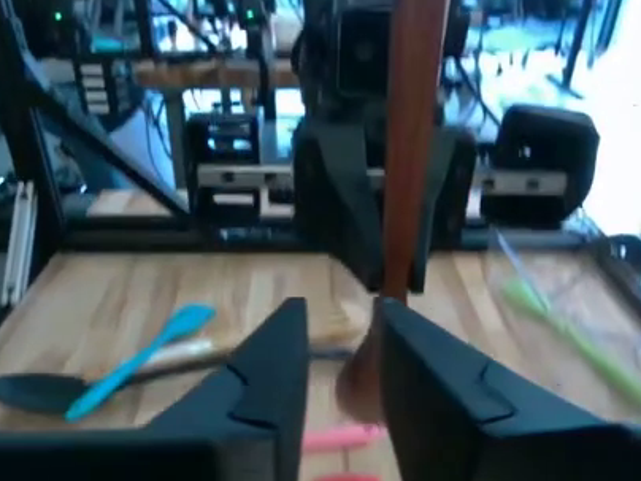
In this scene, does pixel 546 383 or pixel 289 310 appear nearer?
pixel 289 310

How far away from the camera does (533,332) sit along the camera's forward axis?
1.885 ft

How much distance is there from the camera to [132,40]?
171.2cm

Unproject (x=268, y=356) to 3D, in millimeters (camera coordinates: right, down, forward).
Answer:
(-8, 17, 77)

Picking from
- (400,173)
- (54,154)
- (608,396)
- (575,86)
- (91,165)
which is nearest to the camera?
(400,173)

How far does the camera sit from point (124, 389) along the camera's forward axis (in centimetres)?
48.7

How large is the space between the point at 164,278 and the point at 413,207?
0.549 meters

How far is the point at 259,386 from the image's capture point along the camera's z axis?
0.224 feet

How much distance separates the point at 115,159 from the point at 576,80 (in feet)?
14.400

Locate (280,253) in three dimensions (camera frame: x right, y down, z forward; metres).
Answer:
(-0.056, 0.017, 0.705)

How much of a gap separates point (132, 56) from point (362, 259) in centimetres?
175.8

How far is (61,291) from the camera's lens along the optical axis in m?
0.621

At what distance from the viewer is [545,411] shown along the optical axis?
0.064m

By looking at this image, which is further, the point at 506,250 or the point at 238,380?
the point at 506,250

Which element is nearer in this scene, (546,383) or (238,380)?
(238,380)

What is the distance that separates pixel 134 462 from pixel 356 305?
58.2cm

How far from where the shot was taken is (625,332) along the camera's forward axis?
1.885 ft

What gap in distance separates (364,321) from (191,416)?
0.524m

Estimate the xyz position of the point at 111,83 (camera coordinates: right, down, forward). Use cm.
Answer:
(-71.1, -53.5, 172.4)

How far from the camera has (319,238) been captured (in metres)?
0.228

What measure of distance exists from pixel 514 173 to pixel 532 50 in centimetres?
451.9

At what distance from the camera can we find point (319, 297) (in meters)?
0.622

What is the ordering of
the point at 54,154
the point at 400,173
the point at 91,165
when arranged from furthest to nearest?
1. the point at 91,165
2. the point at 54,154
3. the point at 400,173
